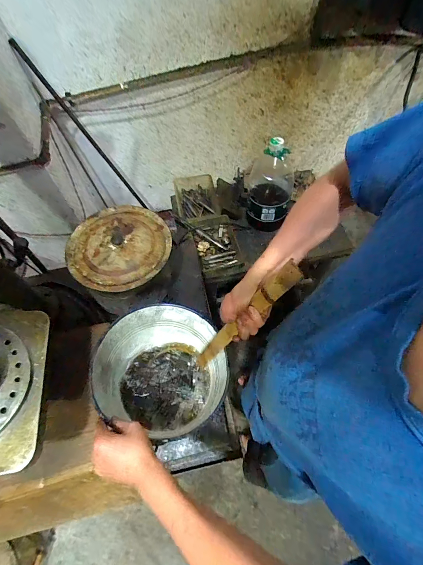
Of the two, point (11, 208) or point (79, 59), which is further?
point (11, 208)

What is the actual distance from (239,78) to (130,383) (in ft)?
3.73

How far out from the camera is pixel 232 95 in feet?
3.70

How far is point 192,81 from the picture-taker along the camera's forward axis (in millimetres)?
1046

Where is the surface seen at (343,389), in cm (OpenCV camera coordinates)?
(12.0, 9.7, 25.7)

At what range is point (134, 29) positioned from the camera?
870 millimetres

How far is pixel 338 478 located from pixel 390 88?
5.341 feet

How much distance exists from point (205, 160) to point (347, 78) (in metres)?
0.69

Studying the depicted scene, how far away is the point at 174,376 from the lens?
625mm

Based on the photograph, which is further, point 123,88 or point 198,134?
point 198,134

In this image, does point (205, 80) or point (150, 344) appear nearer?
point (150, 344)

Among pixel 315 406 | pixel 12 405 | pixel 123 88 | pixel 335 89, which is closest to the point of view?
pixel 315 406

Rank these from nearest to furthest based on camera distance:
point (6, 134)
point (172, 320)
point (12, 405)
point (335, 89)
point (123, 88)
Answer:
point (12, 405), point (172, 320), point (6, 134), point (123, 88), point (335, 89)

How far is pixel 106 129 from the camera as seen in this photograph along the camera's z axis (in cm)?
112.3

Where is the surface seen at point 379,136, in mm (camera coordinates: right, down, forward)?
(179, -155, 301)

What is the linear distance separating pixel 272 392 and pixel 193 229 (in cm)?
85.5

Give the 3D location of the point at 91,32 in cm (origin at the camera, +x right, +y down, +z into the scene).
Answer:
(-36.1, -75.0, 84.6)

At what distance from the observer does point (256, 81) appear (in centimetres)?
111.5

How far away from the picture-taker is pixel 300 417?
1.061 ft

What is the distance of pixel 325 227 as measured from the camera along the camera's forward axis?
17.00 inches

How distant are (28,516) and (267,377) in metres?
0.64

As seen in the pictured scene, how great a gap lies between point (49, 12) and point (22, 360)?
0.94 m

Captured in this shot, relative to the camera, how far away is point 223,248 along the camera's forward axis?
3.722 feet
